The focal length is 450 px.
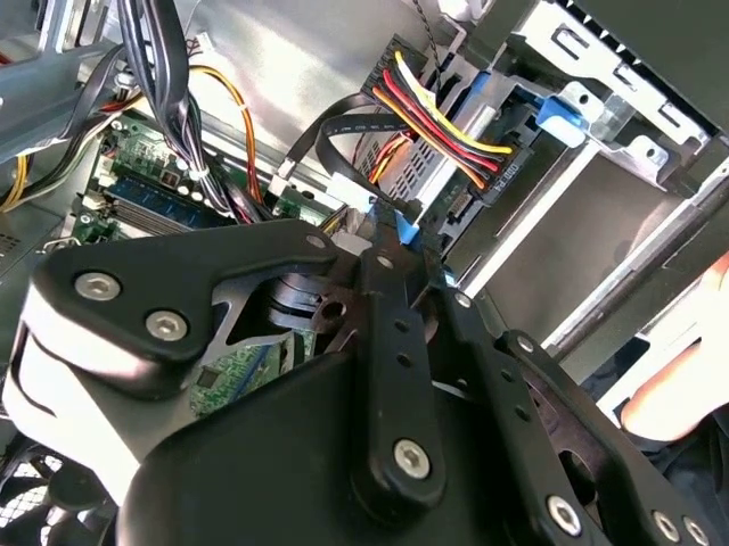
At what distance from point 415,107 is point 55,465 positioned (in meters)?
0.343

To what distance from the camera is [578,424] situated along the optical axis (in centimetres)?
9.8

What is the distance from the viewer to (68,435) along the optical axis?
7.1 centimetres

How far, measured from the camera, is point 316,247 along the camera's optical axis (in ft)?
0.366

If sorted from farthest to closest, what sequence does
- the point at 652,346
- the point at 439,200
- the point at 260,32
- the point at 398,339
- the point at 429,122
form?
the point at 652,346
the point at 260,32
the point at 439,200
the point at 429,122
the point at 398,339

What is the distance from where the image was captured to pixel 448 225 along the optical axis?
7.00 inches

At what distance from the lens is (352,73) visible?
0.941 ft

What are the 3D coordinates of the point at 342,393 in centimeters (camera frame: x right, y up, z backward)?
(-0.4, -2.1, -7.9)

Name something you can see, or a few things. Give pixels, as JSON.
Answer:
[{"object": "wire connector", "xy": [409, 232]}]

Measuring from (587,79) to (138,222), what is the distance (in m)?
0.275

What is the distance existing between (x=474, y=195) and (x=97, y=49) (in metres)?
0.179

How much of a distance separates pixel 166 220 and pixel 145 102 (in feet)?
0.235

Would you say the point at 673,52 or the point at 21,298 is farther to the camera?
the point at 21,298

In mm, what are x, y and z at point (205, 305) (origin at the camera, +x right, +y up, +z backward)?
(-27, -6, -77)

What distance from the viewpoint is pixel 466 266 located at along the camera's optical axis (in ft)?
0.618

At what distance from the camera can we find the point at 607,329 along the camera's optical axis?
185mm

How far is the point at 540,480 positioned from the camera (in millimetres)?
68

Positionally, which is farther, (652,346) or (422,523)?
(652,346)
